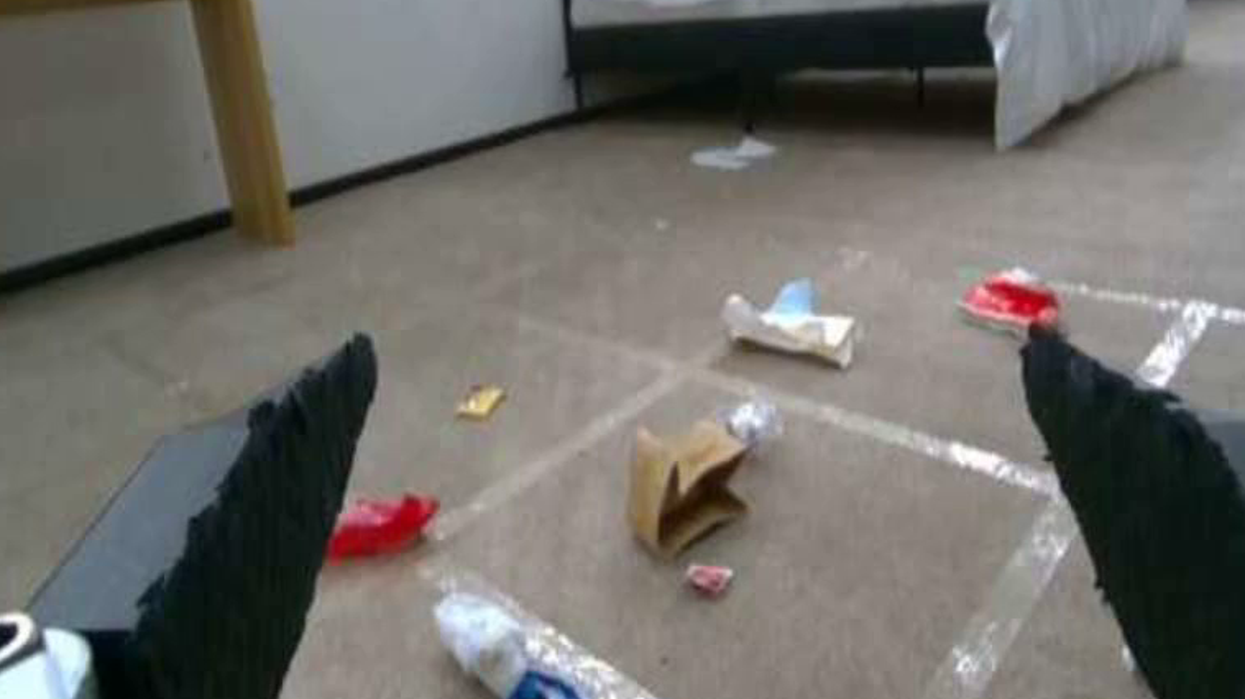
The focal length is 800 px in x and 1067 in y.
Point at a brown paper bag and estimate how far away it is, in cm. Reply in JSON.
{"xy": [677, 489], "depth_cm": 93.1}
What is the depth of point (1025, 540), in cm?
87.3
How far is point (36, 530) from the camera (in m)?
1.14
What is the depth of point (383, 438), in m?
1.26
